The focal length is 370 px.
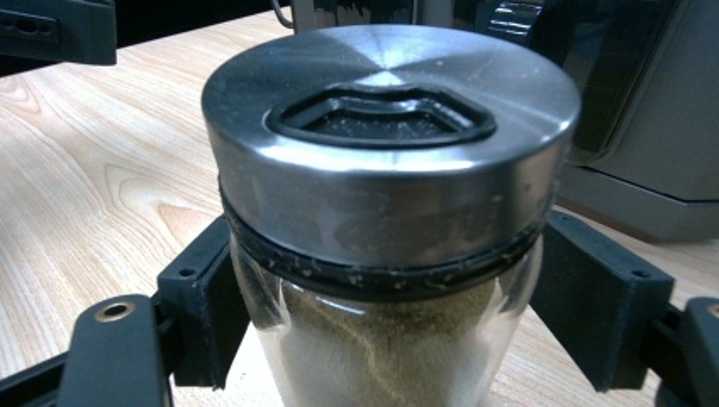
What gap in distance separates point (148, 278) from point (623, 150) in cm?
20.9

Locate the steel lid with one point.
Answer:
[385,128]

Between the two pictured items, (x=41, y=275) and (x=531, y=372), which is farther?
(x=41, y=275)

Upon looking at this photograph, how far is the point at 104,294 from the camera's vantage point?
16.0cm

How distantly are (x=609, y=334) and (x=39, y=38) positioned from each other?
8.81 inches

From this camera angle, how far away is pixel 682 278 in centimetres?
15.1

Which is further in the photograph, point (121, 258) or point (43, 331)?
point (121, 258)

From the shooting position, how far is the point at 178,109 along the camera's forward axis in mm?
309

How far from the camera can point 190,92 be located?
1.109 feet

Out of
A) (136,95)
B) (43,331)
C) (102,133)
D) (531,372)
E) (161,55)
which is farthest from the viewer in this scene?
(161,55)

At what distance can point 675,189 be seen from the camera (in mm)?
143

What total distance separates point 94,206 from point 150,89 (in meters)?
0.18

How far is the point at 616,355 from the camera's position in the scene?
67 mm

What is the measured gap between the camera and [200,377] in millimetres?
70

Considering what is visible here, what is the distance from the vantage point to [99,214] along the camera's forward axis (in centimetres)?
20.3

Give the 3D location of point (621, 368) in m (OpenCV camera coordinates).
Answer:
(0.048, 0.031, 0.067)

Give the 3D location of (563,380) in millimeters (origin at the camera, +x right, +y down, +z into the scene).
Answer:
(69, 60, 123)

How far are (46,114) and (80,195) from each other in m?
0.16
